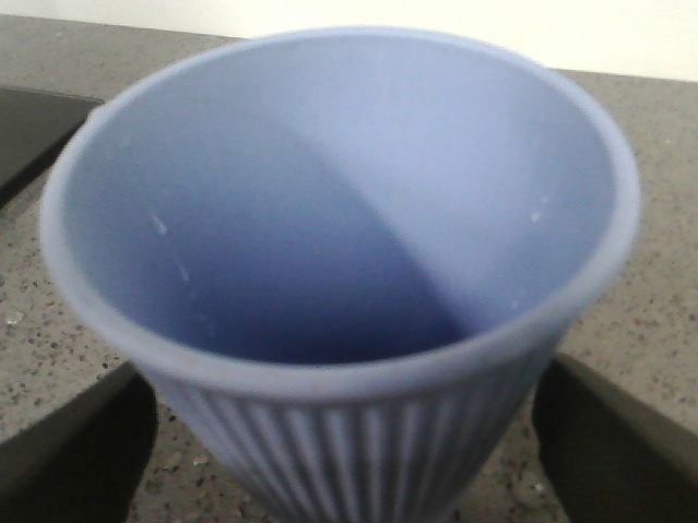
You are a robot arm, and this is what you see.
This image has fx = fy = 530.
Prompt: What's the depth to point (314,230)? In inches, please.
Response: 5in

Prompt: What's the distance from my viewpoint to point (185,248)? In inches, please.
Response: 4in

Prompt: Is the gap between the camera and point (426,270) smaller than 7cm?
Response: Nope

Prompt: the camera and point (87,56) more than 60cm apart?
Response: Nope

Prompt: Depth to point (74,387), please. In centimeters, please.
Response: 18cm

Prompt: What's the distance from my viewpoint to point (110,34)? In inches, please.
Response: 15in

